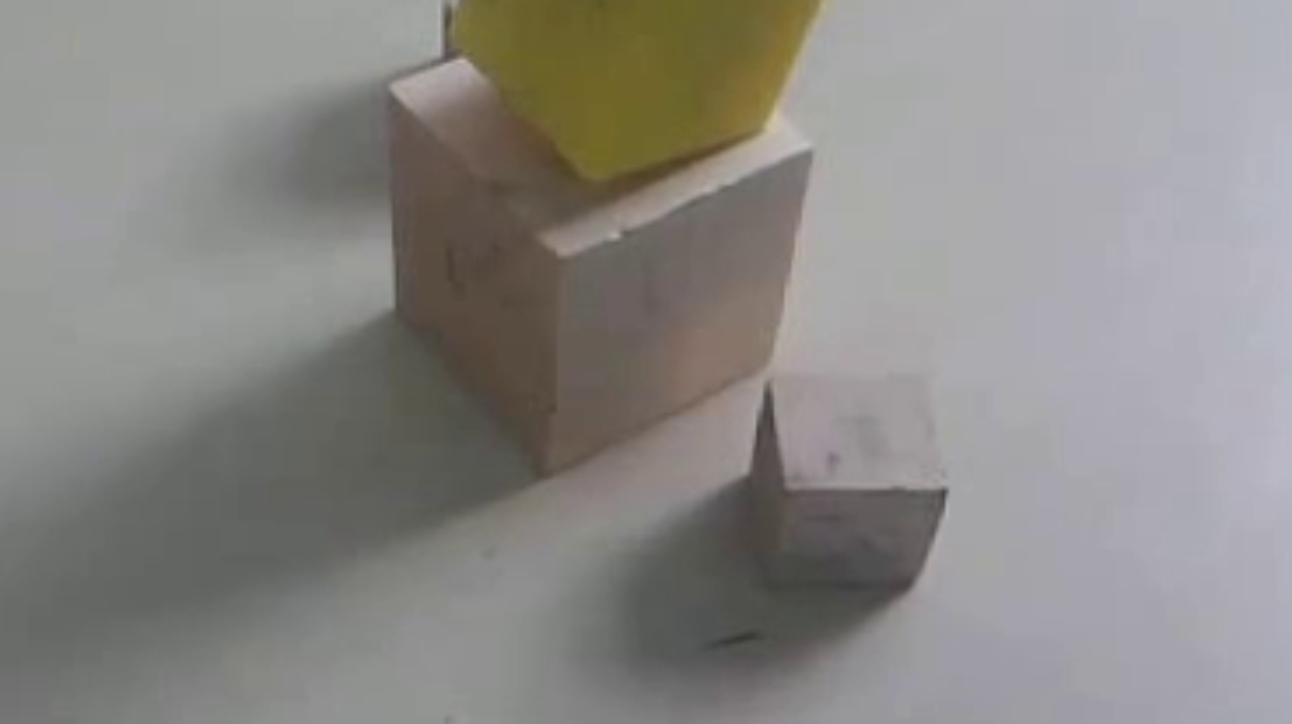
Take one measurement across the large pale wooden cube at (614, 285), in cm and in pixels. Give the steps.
Actual size ≈ 10.8 cm
Edge pixels: (398, 245), (780, 317)
Size in the image = √((780 - 398)² + (317 - 245)²) = 389 px
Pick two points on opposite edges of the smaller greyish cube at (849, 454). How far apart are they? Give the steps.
Actual size ≈ 5.3 cm
Edge pixels: (849, 379), (849, 585)
Size in the image = 585 - 379 = 206 px
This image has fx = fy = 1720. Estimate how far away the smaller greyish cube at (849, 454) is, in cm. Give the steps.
Distance = focal length × actual size / size in the image = 1720 × 5.3 / 206 = 44.3 cm
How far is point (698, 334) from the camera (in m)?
0.464
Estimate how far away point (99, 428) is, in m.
0.478
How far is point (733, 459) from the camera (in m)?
0.474
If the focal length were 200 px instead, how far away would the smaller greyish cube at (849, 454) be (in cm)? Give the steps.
Distance = focal length × actual size / size in the image = 200 × 5.3 / 206 = 5.1 cm
